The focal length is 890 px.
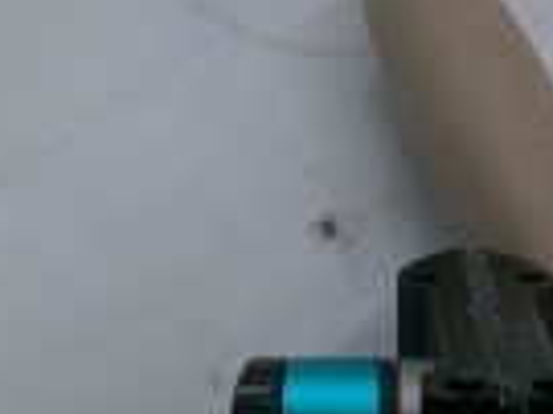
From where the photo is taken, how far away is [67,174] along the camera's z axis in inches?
5.32

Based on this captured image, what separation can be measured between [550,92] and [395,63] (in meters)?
0.020

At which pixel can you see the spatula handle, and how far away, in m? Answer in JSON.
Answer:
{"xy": [501, 104], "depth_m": 0.100}

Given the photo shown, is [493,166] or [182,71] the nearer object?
[493,166]

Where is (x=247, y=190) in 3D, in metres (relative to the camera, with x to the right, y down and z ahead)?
(-0.004, -0.002, 0.131)

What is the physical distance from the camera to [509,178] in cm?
9.6

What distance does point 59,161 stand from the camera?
137 millimetres

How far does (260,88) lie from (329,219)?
27mm

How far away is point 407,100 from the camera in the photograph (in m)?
0.110

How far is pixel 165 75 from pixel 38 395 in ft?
0.182

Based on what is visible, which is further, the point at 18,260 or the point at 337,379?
the point at 18,260

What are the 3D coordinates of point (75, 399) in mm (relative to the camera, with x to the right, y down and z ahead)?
(-25, 24, 113)

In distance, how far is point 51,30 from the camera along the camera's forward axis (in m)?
0.153

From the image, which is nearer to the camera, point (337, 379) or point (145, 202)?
point (337, 379)

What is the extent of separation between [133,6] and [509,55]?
0.242 ft

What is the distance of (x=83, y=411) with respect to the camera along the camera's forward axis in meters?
0.112

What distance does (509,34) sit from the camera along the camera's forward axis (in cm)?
10.9

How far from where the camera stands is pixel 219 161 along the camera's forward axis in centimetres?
13.5
